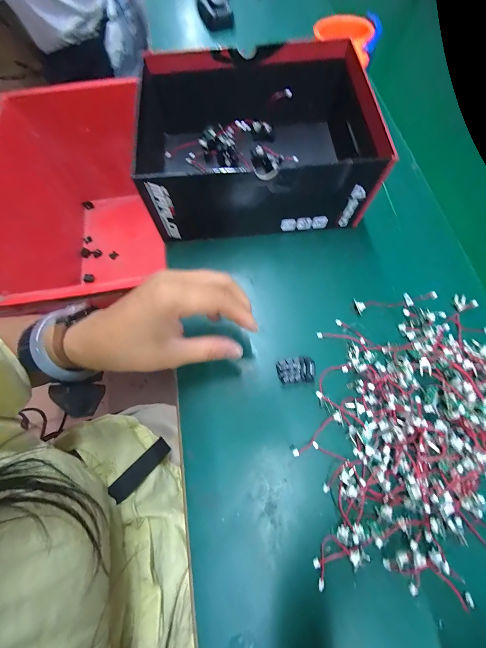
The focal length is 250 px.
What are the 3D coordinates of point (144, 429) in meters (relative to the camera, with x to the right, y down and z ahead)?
(-0.147, 0.156, 0.366)

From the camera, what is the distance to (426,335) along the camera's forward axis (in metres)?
0.243

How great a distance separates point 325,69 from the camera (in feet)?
0.987

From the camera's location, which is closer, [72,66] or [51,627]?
[51,627]

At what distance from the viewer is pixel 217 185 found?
0.749 feet

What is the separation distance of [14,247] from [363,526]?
2.575 feet

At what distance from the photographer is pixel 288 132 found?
0.360m

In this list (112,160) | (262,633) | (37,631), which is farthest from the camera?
(112,160)

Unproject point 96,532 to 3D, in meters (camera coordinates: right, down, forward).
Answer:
(-0.093, 0.132, 0.156)

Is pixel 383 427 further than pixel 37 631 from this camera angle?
Yes

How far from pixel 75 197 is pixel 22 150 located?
180 millimetres

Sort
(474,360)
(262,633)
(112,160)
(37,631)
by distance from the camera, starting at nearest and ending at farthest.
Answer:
(37,631) → (262,633) → (474,360) → (112,160)

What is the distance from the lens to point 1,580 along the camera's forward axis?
130mm

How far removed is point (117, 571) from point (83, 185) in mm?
929

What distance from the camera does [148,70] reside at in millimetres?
281

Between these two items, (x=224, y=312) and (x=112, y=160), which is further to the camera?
(x=112, y=160)

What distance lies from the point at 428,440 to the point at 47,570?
288 mm

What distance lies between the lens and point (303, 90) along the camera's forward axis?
317 mm

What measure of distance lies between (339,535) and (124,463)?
25.0 centimetres

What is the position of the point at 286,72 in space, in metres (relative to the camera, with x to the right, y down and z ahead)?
(0.053, -0.306, 0.299)

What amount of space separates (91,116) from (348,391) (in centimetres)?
85.6

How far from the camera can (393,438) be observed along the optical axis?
0.215 meters

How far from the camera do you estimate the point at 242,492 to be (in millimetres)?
232
